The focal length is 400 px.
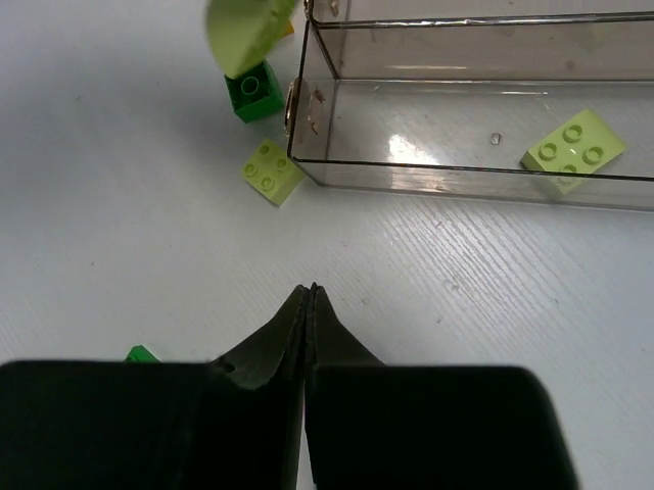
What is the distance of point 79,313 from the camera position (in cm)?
31.5

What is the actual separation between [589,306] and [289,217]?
0.193m

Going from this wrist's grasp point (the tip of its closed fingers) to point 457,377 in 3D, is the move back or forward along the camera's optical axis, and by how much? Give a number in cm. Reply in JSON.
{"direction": "back", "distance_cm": 11.6}

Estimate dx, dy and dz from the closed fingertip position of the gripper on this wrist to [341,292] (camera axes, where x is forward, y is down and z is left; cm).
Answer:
(11.5, 1.1, -1.6)

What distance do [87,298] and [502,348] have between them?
1.001 ft

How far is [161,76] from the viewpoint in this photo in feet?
1.052

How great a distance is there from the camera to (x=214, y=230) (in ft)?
0.961

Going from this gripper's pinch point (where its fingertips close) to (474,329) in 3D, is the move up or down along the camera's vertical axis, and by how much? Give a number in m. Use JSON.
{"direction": "down", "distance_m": 0.031}

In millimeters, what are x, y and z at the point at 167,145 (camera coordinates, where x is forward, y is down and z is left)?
(312, -83, 125)

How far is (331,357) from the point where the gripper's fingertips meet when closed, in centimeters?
6.8

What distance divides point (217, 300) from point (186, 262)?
0.038 meters

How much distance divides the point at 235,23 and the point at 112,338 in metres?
0.241

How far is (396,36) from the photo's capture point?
0.221 m

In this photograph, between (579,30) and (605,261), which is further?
(605,261)

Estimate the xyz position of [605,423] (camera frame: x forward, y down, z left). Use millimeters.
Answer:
(221, 96, -155)

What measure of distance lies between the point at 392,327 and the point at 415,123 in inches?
5.32

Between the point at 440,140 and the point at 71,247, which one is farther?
the point at 71,247

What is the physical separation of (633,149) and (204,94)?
0.291m

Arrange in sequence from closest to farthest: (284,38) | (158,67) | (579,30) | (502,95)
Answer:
(579,30)
(502,95)
(284,38)
(158,67)

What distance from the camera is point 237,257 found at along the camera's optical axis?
0.286 metres

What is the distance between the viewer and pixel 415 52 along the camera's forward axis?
0.236 m

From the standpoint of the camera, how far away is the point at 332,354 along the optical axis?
84mm

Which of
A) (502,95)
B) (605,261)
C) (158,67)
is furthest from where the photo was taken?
(158,67)

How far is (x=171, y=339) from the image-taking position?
0.957 feet

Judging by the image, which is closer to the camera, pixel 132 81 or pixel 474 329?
pixel 474 329

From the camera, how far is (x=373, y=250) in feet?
0.863

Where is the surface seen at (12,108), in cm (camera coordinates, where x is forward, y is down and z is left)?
(35.7, -12.9, 28.4)
